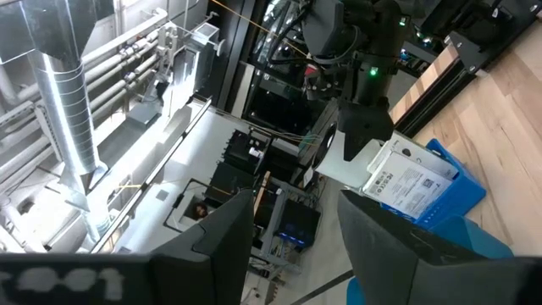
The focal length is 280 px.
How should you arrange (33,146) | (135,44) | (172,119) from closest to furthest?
(33,146), (135,44), (172,119)

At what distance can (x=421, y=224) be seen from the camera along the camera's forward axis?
398 millimetres

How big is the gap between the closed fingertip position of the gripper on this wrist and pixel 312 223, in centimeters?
378.4

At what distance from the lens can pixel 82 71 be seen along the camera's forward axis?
7.274 feet

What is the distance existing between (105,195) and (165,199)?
38.47 inches

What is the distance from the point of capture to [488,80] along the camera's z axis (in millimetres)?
470

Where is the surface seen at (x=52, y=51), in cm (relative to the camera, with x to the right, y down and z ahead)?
(-158.6, -74.7, 194.7)

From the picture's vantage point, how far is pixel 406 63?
7.866 ft

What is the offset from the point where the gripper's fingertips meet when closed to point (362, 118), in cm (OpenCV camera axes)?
(9.1, -6.1, 19.8)

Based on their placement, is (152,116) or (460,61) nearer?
(460,61)

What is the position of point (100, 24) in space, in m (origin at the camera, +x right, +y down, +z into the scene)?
(-1.916, -1.446, 3.012)

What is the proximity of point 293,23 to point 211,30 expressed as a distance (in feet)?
16.832

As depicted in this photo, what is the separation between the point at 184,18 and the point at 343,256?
4263 millimetres

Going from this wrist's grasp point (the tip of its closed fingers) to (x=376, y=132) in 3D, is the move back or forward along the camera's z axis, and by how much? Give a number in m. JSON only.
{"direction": "forward", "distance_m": 0.206}

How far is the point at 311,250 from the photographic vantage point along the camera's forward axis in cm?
355.7

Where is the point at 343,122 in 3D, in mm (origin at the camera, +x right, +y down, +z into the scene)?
(81, -38, 315)

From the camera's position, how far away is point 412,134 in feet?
2.039

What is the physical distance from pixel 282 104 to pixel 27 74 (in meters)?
3.571

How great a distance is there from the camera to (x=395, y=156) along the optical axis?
16.85 inches

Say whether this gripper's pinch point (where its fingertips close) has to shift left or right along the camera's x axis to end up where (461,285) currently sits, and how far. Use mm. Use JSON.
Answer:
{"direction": "right", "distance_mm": 23}

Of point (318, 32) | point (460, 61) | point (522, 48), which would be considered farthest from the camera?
point (460, 61)

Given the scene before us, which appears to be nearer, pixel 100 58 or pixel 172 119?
pixel 100 58

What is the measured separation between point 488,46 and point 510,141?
19.9cm

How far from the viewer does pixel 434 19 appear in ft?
1.466

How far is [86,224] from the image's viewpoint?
3.565 m

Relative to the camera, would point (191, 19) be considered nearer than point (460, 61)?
No

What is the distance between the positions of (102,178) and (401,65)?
352.6 cm
